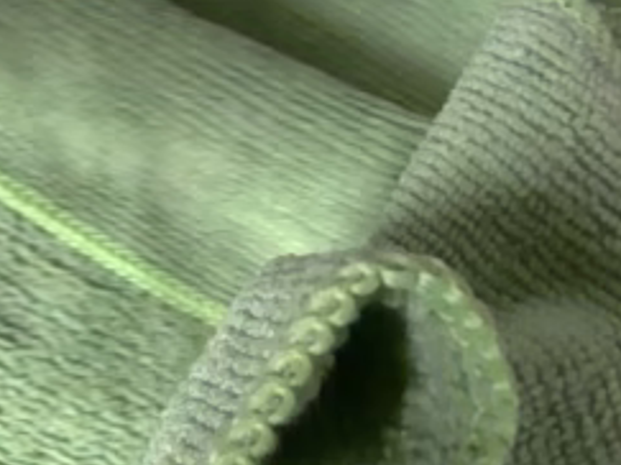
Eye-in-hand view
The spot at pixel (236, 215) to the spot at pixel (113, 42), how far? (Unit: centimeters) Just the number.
3.7
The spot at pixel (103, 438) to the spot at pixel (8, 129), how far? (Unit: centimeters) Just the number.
6.0
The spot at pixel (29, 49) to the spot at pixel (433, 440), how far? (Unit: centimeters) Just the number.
9.9
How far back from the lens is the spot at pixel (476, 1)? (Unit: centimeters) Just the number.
15.4
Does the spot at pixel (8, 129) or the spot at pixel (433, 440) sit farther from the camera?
spot at pixel (8, 129)
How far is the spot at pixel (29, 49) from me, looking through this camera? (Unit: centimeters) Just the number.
14.4
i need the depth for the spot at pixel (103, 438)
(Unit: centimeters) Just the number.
14.7
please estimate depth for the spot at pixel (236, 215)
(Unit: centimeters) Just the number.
14.6
